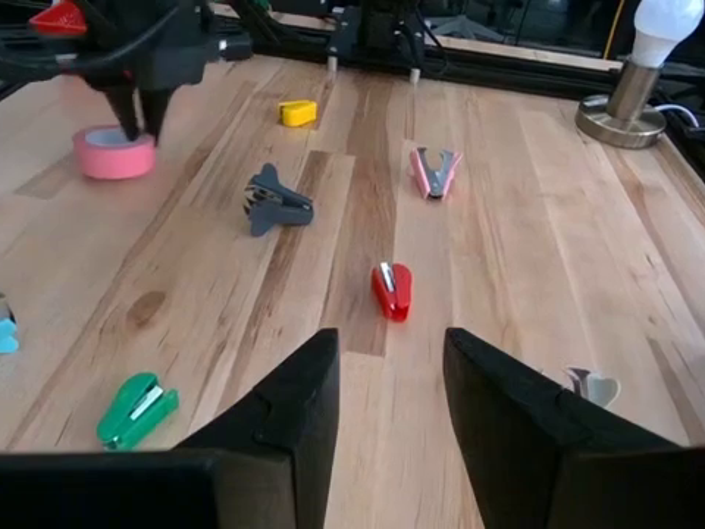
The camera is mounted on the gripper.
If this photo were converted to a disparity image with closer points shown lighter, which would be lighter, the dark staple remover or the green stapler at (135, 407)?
The green stapler
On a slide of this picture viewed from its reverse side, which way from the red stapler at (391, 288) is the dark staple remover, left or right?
Right
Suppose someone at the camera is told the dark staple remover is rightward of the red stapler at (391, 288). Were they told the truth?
No
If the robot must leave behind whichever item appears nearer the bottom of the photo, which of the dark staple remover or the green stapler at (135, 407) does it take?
The dark staple remover
